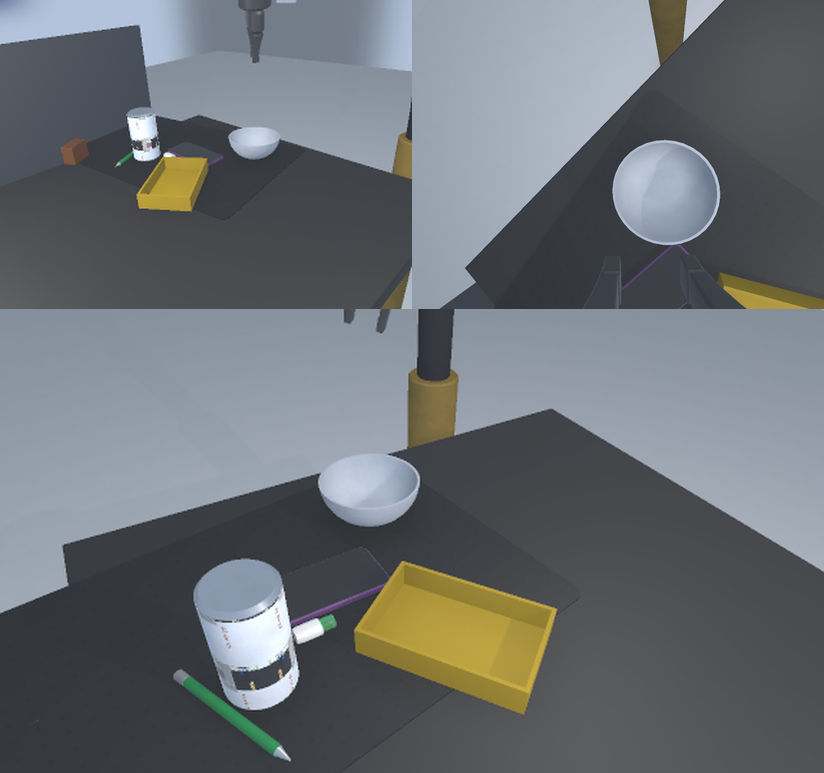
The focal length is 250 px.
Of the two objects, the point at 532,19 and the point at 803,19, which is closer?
the point at 803,19

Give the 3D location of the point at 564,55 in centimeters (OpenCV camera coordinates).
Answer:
(-24.7, -46.2, 117.5)

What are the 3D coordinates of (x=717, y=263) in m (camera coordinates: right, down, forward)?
(0.131, 0.144, 0.332)

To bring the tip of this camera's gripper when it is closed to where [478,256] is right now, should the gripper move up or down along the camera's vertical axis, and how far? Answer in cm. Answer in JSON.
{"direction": "down", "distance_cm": 11.5}

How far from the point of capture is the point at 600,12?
112.8 centimetres

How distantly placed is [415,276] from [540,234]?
1585mm

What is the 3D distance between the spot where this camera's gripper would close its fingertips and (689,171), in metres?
0.225

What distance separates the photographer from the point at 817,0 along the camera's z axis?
11.54 inches

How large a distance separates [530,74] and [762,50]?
1120 millimetres

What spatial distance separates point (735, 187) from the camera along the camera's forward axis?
32.2 centimetres

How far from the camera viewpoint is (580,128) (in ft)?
3.868

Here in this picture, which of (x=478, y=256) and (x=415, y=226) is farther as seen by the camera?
(x=415, y=226)

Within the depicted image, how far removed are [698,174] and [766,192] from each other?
0.088 metres

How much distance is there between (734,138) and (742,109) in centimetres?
3.7

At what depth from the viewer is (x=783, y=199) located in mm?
311

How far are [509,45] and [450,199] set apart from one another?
2.850 ft

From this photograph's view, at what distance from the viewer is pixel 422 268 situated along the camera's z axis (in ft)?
4.688

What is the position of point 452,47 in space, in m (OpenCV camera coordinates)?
(-0.851, -0.552, 1.303)

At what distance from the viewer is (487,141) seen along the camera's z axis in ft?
4.233

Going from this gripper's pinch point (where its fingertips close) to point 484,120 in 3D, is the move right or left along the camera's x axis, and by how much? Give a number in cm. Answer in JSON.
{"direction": "left", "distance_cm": 69.5}

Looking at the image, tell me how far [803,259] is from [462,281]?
1612 millimetres

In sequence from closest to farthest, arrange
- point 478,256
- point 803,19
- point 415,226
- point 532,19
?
point 803,19 → point 478,256 → point 532,19 → point 415,226

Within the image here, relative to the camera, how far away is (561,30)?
1172mm

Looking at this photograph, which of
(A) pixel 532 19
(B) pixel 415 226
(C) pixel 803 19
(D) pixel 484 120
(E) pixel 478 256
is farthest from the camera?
(B) pixel 415 226

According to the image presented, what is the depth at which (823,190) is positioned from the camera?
30.3 cm

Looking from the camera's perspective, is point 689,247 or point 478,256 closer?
point 689,247

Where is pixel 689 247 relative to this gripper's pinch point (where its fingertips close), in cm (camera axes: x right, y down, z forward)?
(8.1, 7.2, 22.4)
